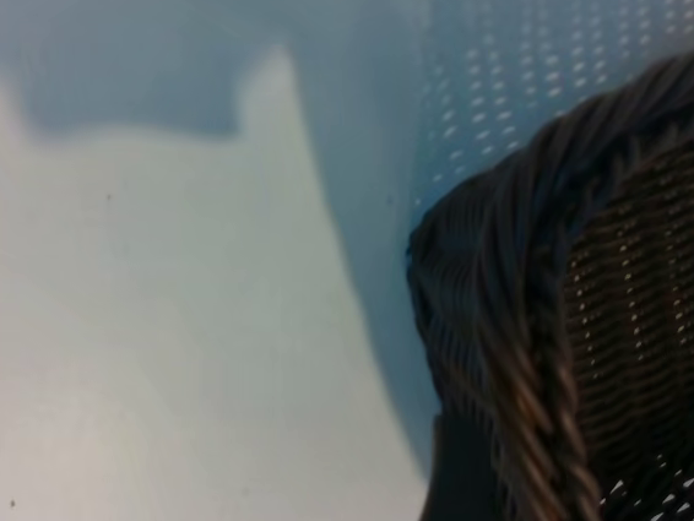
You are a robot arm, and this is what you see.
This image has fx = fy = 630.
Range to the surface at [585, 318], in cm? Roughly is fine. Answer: About 23 centimeters
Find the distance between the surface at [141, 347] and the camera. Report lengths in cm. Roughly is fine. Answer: About 19 centimeters
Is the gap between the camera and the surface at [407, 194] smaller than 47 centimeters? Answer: Yes
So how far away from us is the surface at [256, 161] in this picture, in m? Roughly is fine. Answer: About 0.19 meters
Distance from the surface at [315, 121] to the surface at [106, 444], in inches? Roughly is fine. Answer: About 5 inches
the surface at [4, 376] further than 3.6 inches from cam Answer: Yes
